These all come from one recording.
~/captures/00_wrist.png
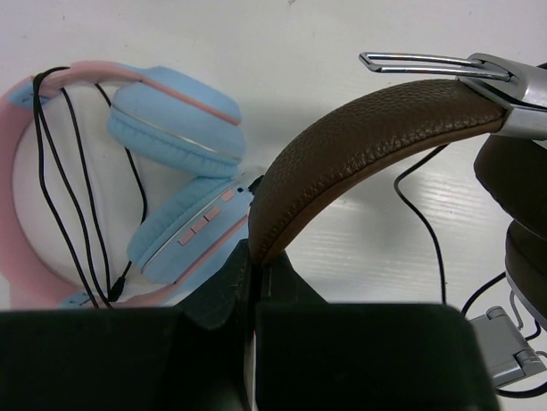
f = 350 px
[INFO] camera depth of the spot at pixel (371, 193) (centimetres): 28.1
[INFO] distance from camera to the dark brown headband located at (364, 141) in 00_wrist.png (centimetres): 9.3
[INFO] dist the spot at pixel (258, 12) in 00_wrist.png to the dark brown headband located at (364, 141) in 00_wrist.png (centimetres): 22.0
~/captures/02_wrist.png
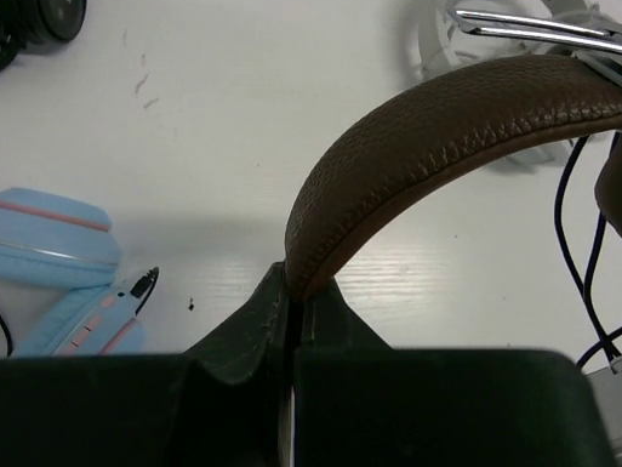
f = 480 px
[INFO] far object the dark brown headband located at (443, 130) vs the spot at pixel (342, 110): spot at pixel (342, 110)
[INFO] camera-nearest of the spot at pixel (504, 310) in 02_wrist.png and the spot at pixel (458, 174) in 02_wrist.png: spot at pixel (458, 174) in 02_wrist.png
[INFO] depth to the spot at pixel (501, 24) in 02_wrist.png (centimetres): 10.0
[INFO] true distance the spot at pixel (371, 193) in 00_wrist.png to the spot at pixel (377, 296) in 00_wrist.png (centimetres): 8.6
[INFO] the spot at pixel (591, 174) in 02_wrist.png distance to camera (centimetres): 48.7
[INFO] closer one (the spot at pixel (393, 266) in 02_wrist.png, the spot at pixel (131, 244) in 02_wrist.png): spot at pixel (131, 244) in 02_wrist.png
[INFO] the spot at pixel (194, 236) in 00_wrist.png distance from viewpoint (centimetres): 20.5
